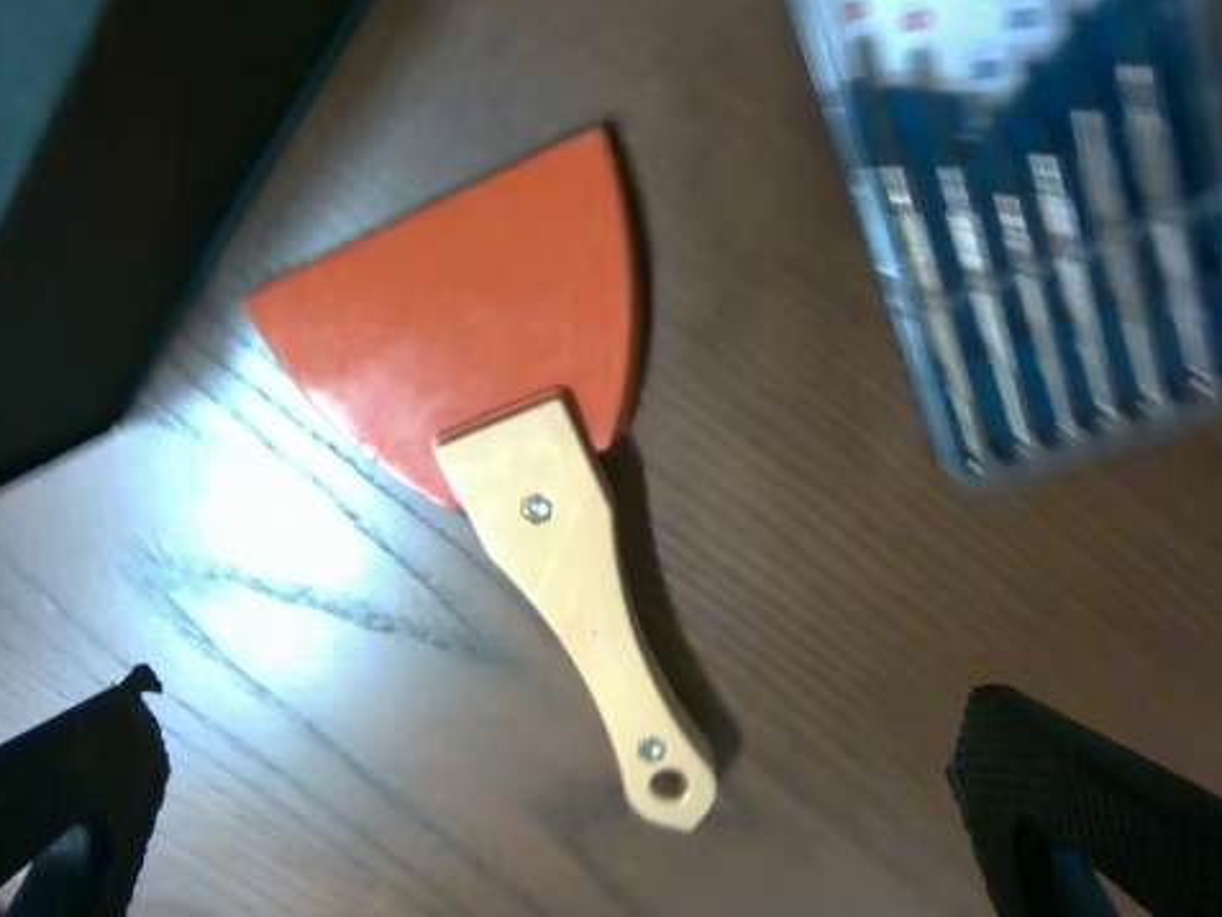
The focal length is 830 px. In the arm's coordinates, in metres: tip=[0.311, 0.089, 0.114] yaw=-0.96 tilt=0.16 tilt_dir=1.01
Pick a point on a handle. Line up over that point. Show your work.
Handle: at (521, 470)
Where the gripper would land: (581, 467)
Error right in the picture ~ -0.015 m
Error up in the picture ~ 0.000 m
Picture right, in the arm's axes = (cos(yaw), sin(yaw)) = (cos(-0.96), sin(-0.96)) = (0.574, -0.819)
Picture up, in the arm's axes = (-sin(yaw), cos(yaw)) = (0.819, 0.574)
Move = error right * picture right + error up * picture up = -0.015 * (0.574, -0.819) + 0.000 * (0.819, 0.574) = (-0.009, 0.012) m
New position = tip + move = (0.311, 0.089) + (-0.009, 0.012) = (0.302, 0.101) m
Length of the move = sqrt((-0.009)**2 + 0.012**2) = 0.015 m
Already lined up (within 0.02 m)? 0.015 < 0.02, so yes
